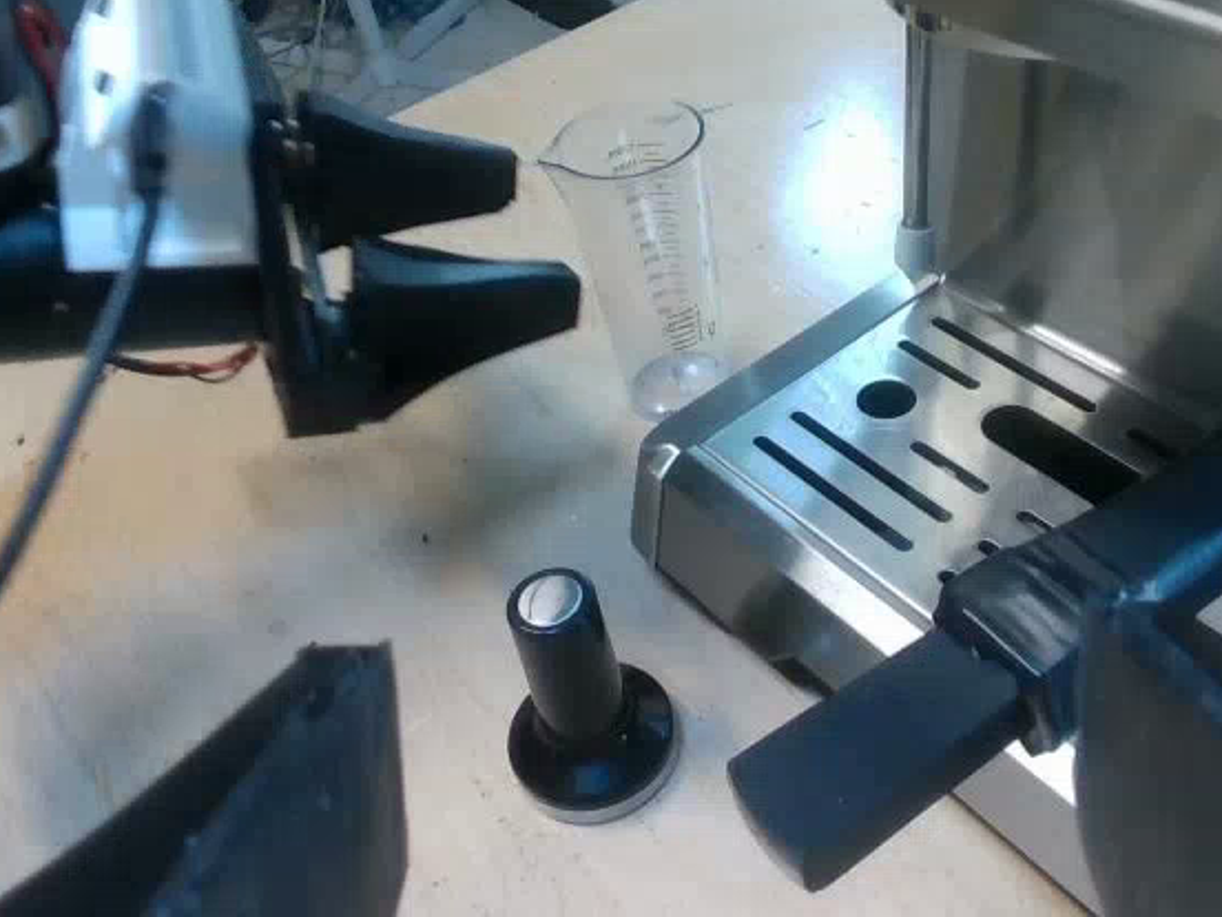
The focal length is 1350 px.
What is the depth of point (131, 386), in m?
0.571
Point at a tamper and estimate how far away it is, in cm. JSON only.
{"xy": [596, 727], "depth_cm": 38.6}
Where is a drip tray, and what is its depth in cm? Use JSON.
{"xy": [915, 435], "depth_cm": 41.6}
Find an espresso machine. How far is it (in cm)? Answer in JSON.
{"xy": [1152, 240], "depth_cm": 38.6}
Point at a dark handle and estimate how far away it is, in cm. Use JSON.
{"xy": [877, 751], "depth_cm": 21.4}
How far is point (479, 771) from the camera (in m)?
0.408
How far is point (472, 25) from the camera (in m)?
2.375
